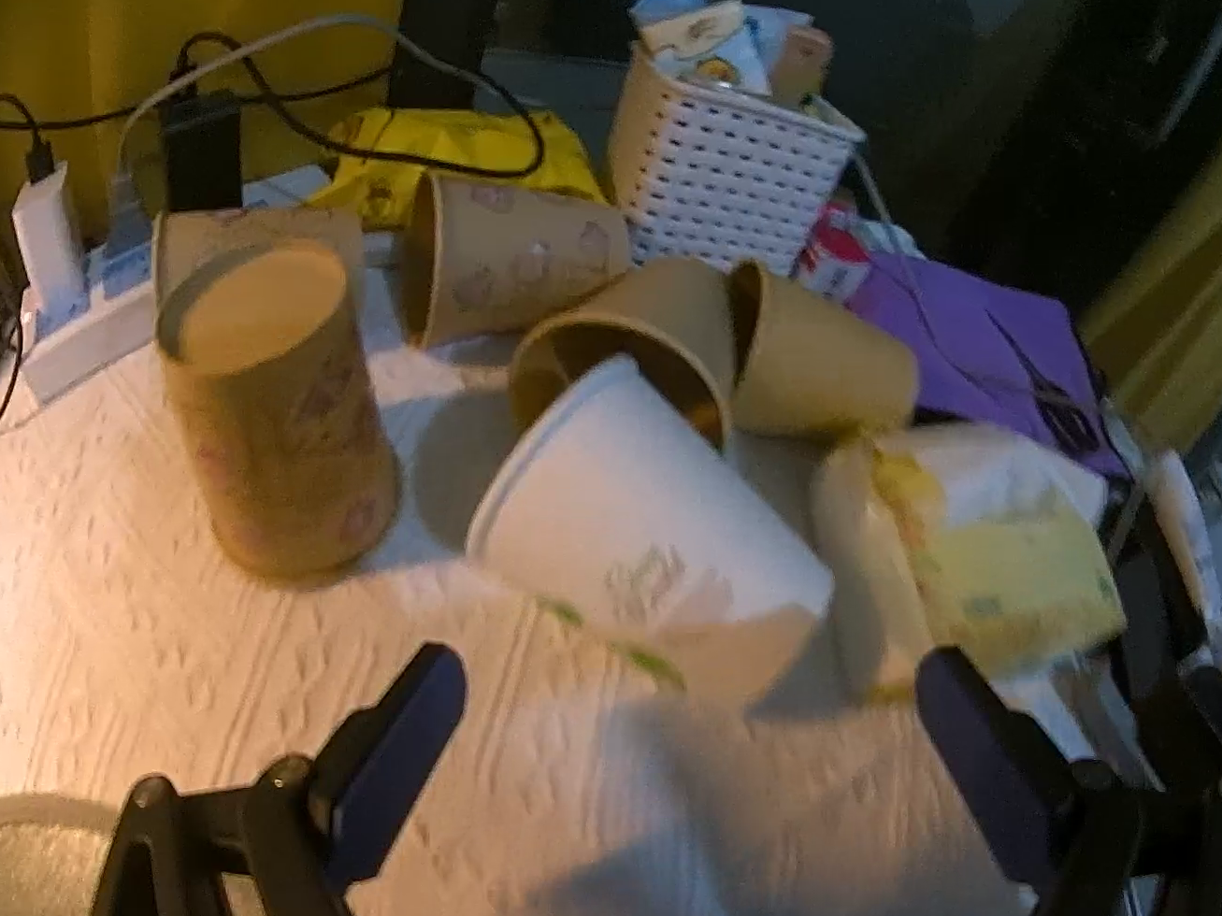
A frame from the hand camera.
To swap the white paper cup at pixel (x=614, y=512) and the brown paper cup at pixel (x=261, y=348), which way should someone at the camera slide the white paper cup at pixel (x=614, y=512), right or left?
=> left
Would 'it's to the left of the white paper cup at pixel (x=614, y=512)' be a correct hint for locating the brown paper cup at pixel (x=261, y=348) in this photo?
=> yes
